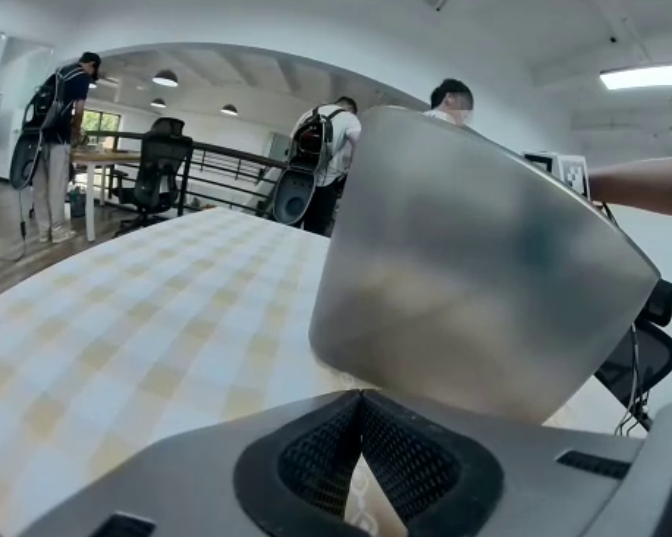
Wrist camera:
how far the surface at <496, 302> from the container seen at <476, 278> About 0.028 metres.
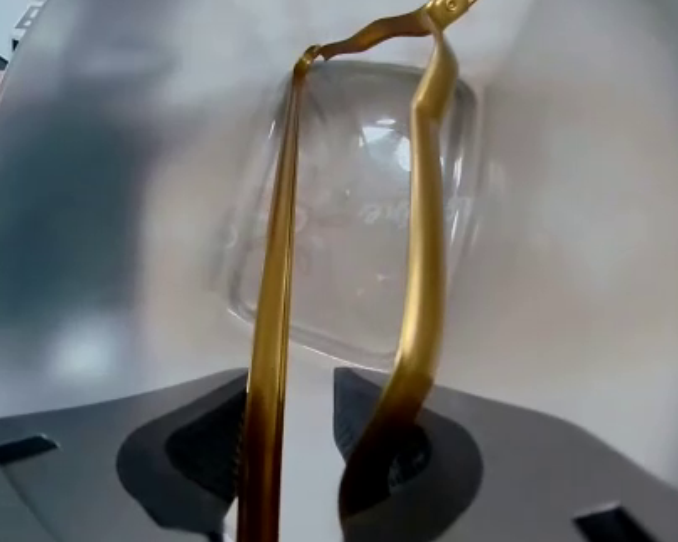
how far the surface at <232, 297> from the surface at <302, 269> About 0.090 metres.
